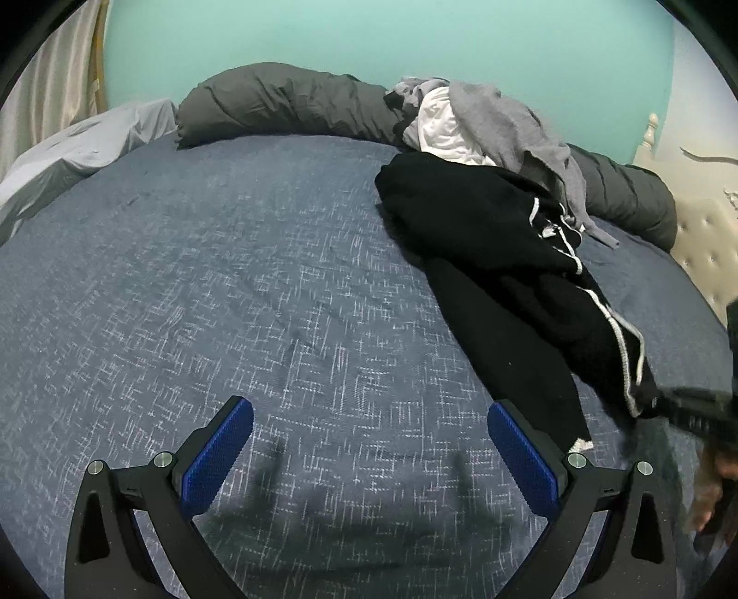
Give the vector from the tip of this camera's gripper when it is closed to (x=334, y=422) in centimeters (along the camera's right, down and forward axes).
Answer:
(-2.1, 3.1, 3.3)

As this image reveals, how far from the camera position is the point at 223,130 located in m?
0.555

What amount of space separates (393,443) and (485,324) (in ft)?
0.415

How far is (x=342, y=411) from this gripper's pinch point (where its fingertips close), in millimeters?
49

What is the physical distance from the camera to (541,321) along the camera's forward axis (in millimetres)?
220

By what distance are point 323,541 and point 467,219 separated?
28.5 centimetres

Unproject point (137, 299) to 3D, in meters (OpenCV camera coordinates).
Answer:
(-0.208, -0.014, 0.192)

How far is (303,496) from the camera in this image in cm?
13.1

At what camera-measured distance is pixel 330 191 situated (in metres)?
0.391

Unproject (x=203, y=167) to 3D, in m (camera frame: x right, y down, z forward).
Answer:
(-0.329, -0.292, 0.440)

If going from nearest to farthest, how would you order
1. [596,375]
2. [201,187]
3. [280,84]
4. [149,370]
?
[149,370], [596,375], [201,187], [280,84]

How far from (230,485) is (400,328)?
166mm

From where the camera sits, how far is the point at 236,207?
12.98 inches

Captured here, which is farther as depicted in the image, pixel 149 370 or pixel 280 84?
pixel 280 84

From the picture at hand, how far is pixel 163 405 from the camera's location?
14.2 centimetres

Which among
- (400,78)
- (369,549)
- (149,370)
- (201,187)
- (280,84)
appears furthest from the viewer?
(400,78)

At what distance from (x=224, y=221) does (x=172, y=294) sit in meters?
0.134

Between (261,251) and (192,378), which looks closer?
(192,378)

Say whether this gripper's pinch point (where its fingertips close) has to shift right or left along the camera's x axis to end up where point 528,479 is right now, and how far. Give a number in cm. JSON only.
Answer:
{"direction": "right", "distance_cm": 5.1}

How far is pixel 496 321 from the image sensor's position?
0.753ft

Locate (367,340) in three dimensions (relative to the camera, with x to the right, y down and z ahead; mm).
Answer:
(-1, 19, 210)

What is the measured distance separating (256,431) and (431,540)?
0.122 metres

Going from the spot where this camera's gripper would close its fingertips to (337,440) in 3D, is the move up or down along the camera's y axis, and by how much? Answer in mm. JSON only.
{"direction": "down", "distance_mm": 40}

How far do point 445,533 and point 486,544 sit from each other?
30 mm

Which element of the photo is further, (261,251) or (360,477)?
(261,251)

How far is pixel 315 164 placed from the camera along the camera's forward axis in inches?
19.03

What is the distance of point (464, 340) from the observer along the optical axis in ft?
0.707
